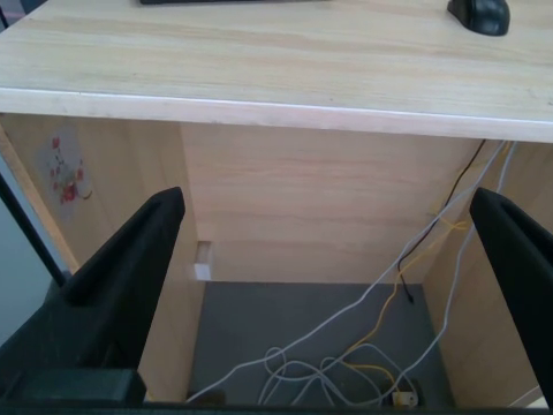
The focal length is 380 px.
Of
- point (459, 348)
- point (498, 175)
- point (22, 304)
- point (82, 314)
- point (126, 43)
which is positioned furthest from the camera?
point (22, 304)

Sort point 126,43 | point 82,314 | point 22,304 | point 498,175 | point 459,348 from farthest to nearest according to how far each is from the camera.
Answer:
point 22,304 > point 459,348 > point 498,175 > point 126,43 > point 82,314

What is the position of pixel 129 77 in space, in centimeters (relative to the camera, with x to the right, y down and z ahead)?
(-10.4, -9.2, 27.7)

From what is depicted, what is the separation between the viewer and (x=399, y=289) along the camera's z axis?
1.241 m

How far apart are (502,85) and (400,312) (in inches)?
39.75

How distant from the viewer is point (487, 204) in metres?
0.124

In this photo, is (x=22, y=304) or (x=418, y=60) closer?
(x=418, y=60)

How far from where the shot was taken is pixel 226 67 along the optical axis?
301mm

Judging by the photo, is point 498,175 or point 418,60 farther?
point 498,175

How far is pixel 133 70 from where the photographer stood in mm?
286

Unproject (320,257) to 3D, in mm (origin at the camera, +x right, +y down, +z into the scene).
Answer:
(139, 159, 1178)

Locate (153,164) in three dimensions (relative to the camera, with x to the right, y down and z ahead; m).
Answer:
(-0.210, -0.073, 0.669)

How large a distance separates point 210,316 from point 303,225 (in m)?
0.416

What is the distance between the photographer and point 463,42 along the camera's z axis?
375mm

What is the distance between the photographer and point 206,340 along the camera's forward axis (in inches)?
44.64

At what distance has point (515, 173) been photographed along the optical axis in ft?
2.665

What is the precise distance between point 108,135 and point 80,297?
1.473 feet

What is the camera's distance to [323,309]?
1198mm

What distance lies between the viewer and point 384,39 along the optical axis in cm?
36.3

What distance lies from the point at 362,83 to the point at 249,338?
0.987 metres

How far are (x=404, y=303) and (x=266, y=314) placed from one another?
453 mm

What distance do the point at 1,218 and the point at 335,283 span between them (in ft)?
3.818
